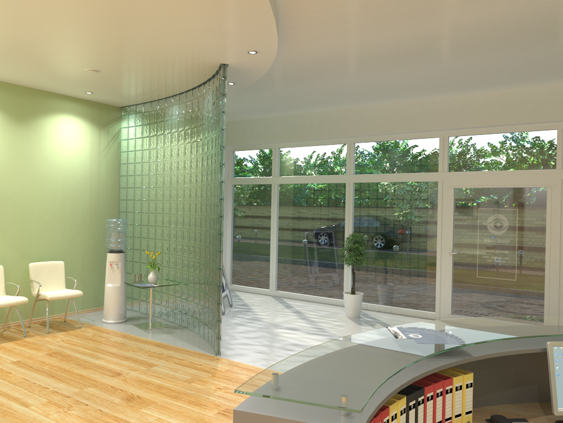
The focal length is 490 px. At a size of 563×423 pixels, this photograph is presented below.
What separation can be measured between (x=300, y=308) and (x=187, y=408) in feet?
14.7

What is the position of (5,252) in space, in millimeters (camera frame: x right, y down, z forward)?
(-3787, 562, 6684)

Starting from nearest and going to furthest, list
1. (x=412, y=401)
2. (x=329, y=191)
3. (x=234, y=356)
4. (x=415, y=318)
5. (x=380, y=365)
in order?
(x=380, y=365) < (x=412, y=401) < (x=234, y=356) < (x=415, y=318) < (x=329, y=191)

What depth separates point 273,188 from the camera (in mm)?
9605

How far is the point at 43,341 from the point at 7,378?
52.0 inches

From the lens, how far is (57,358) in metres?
5.40

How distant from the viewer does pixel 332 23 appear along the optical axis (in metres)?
4.72

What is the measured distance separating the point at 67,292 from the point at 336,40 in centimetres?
480

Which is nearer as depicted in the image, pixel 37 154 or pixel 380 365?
pixel 380 365

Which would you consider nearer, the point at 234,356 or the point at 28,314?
the point at 234,356

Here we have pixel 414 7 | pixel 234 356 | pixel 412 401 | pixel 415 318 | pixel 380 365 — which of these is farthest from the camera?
pixel 415 318

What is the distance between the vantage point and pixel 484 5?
13.9 feet

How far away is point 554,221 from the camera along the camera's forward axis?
682 cm

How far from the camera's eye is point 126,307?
8028 millimetres

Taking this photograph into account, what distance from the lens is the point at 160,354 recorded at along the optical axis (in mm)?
5621

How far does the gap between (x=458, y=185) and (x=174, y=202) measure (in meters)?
4.36

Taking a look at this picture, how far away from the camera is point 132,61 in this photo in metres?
5.59

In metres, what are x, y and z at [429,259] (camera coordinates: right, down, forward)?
(2.38, 0.76, 7.84)

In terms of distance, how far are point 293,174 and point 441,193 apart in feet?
9.35

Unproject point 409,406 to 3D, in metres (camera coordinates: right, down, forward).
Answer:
(0.49, 0.75, 1.88)

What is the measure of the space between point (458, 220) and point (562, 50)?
2961mm

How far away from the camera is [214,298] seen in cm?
584

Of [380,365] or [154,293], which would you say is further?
[154,293]
